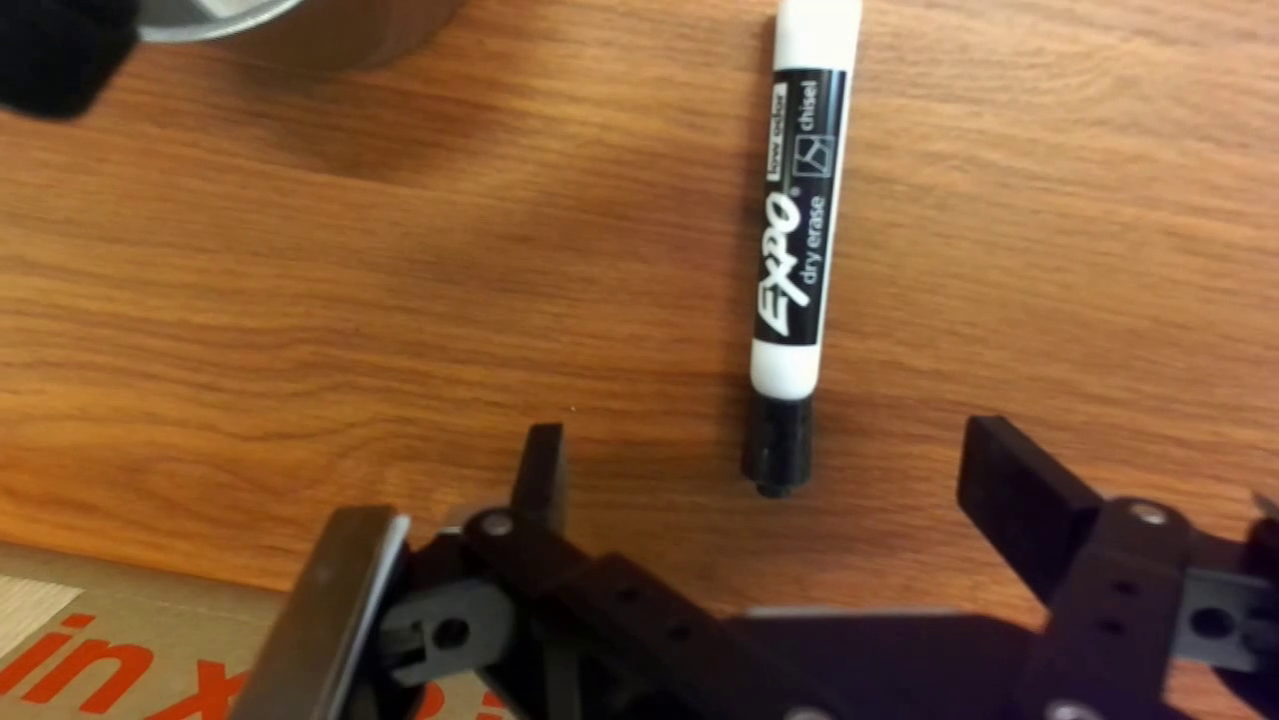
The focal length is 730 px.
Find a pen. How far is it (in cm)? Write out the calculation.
Location: (796, 301)
Endpoints: (760, 242), (830, 250)
Span in pixels = √((830 − 760)² + (250 − 242)²) = 70 px
Real span ≈ 1.7 cm
Distance from the camera = focal length × real span ÷ span in pixels = 730 × 1.7 ÷ 70 = 17.7 cm
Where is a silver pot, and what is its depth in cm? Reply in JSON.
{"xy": [300, 33], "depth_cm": 14.0}
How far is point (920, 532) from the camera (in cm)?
21.4
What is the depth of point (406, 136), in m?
0.19
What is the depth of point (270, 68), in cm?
18.9
